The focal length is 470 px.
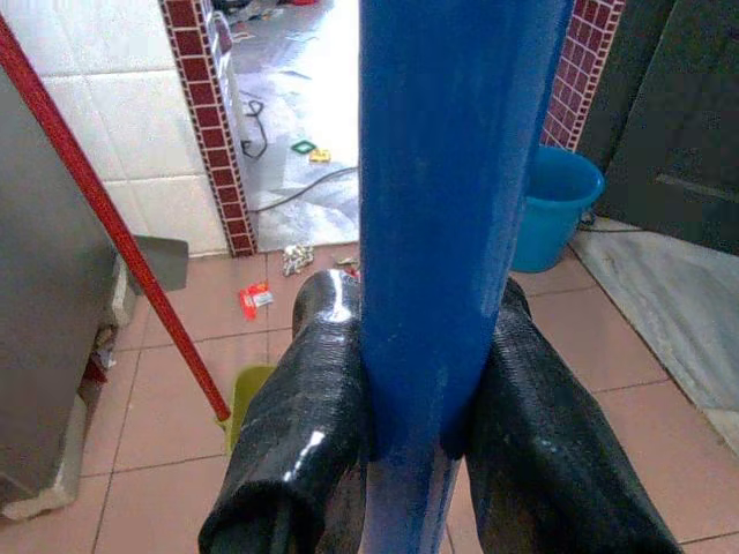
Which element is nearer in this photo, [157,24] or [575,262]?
[157,24]

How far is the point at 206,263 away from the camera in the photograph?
1222 millimetres

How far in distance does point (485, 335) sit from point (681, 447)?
105.1 cm

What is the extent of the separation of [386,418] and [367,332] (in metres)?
0.01

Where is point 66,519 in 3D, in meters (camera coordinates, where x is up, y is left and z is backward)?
(-0.412, 0.521, -0.797)

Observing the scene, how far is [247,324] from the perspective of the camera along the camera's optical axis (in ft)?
3.54

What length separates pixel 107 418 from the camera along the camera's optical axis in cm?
92.1

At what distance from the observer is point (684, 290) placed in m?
1.16

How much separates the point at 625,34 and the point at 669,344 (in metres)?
0.70

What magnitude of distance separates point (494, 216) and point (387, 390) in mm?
29

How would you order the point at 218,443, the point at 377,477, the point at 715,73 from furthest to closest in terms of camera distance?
1. the point at 715,73
2. the point at 218,443
3. the point at 377,477

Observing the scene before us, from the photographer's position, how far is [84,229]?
3.286 feet

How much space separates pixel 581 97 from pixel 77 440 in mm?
1338

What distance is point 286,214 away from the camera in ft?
4.51

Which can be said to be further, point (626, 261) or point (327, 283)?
point (626, 261)

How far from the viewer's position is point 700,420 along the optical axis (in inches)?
36.37

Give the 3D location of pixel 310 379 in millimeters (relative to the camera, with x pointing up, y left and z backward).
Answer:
(-13, 8, -61)

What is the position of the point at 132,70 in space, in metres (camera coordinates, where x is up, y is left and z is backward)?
(0.415, 0.481, -0.933)

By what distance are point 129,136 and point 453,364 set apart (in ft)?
3.73

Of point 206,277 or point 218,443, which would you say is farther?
point 206,277

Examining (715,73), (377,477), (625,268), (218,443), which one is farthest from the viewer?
(625,268)

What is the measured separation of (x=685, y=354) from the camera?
102.5 cm

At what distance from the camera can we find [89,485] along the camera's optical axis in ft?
2.74
